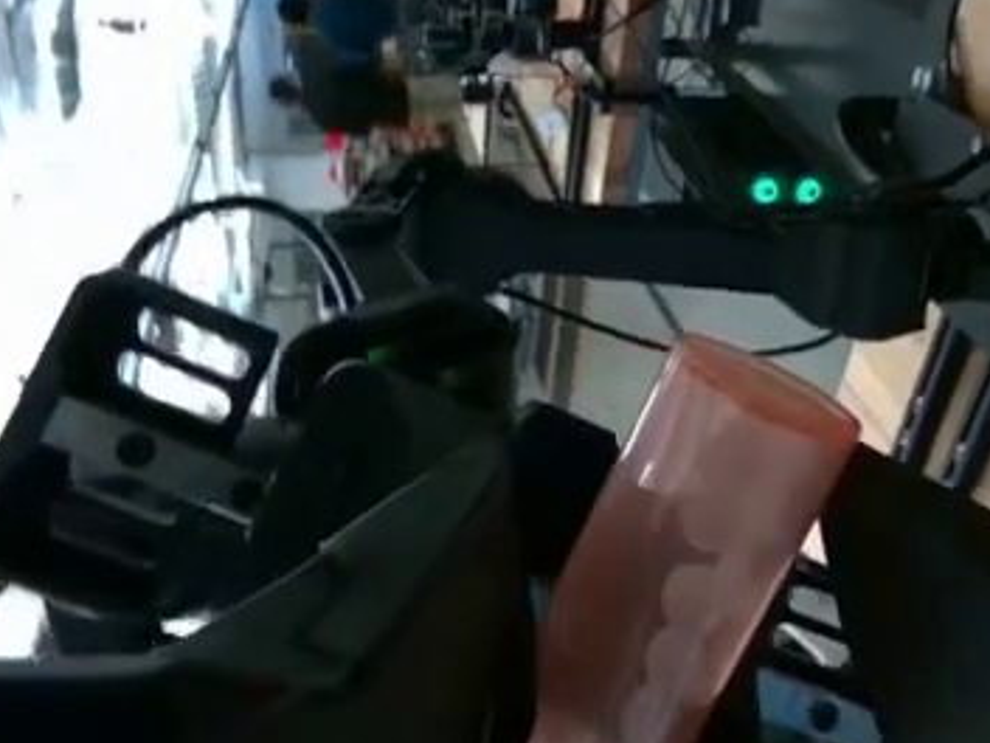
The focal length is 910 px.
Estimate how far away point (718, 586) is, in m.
0.096
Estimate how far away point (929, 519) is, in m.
0.083
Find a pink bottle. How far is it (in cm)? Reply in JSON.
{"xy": [741, 443], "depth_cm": 9.6}
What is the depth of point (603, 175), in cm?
168.2
